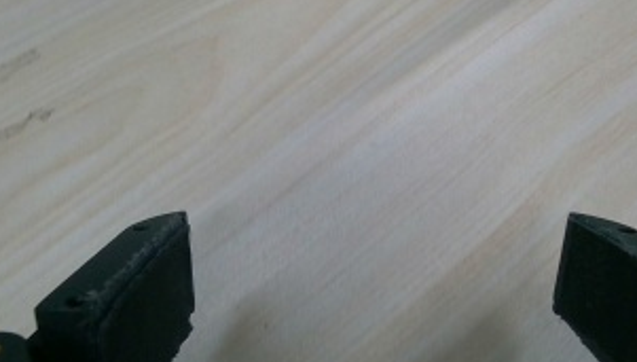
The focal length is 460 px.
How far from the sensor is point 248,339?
4.52 inches

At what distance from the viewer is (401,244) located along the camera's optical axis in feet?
0.403

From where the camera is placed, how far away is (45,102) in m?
0.154

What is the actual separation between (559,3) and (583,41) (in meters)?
0.018

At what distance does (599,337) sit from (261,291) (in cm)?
7.8

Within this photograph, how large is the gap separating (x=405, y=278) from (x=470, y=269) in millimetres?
17

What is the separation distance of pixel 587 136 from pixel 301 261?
92mm

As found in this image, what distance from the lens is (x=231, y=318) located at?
4.63 inches

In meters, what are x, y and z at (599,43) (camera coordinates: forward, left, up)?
(0.149, -0.092, 0.045)

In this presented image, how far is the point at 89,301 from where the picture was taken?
6.5 centimetres

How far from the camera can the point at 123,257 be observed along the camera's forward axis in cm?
7.7

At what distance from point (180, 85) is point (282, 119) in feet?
0.121

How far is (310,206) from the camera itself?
130 millimetres

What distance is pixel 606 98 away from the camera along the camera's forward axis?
0.139 m

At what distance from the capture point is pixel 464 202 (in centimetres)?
12.7

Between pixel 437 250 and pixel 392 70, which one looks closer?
pixel 437 250

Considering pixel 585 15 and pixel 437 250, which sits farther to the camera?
pixel 585 15

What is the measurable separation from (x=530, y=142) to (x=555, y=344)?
0.058m

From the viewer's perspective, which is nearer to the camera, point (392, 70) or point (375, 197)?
point (375, 197)

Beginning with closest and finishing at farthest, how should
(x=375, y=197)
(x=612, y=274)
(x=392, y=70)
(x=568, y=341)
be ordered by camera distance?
(x=612, y=274) → (x=568, y=341) → (x=375, y=197) → (x=392, y=70)

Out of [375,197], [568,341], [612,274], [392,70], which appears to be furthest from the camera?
[392,70]

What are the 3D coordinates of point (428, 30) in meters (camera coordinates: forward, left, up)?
(0.157, -0.037, 0.051)

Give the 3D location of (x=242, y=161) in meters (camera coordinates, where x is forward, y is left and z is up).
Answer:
(0.138, 0.023, 0.005)
